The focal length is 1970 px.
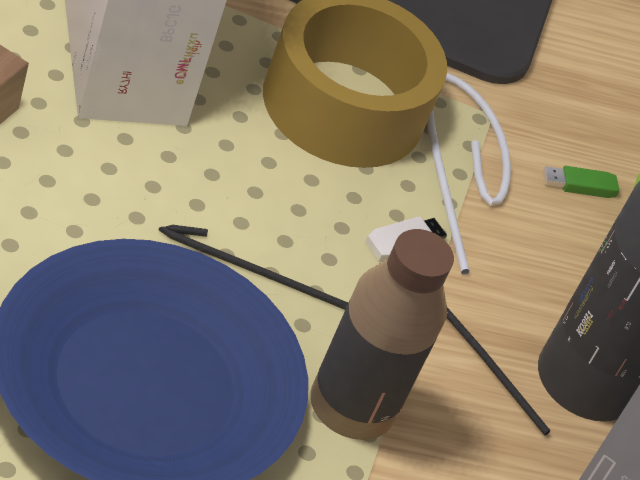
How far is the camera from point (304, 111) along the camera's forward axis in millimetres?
1140

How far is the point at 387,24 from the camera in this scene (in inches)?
46.78

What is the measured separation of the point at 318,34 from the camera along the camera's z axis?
1.189m

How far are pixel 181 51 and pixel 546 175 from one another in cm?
24.4

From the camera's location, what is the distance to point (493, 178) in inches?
46.72

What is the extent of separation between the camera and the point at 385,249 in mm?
1112

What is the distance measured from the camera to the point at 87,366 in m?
1.005

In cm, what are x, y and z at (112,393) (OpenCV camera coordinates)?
(-10.5, 7.8, 99.8)

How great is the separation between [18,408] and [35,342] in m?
0.050

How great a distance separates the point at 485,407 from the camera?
1.066m

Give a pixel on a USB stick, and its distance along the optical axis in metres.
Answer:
(582, 181), 1.194 metres

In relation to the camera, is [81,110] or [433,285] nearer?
[433,285]

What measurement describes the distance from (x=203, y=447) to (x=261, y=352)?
6.7cm

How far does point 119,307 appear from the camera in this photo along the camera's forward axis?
1.035m

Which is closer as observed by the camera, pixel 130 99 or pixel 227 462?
pixel 227 462

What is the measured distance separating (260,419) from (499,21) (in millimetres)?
384

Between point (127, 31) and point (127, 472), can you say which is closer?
point (127, 472)

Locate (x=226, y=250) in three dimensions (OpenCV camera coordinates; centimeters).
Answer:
(-5.2, 0.6, 108.9)
